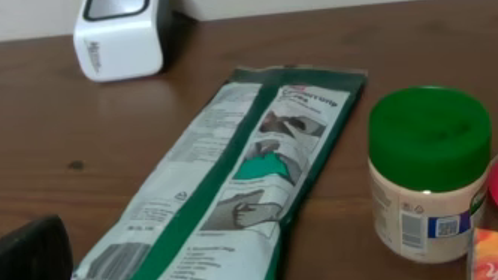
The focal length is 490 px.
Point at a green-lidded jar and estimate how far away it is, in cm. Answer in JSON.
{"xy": [429, 126], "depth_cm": 25.5}
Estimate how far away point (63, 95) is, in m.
0.515
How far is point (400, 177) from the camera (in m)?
0.250
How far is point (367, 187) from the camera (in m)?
0.337
